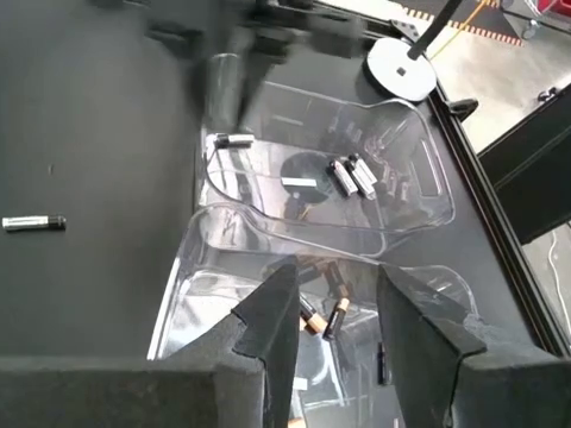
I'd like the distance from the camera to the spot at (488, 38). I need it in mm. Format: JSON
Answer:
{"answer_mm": 2888}
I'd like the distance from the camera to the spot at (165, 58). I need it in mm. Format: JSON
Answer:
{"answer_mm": 498}
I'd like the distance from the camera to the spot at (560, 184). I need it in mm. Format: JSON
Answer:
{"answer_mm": 1282}
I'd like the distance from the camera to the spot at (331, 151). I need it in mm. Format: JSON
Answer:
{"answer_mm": 504}
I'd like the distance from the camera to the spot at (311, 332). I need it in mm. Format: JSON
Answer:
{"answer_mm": 365}
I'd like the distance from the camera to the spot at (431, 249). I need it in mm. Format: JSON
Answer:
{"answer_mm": 490}
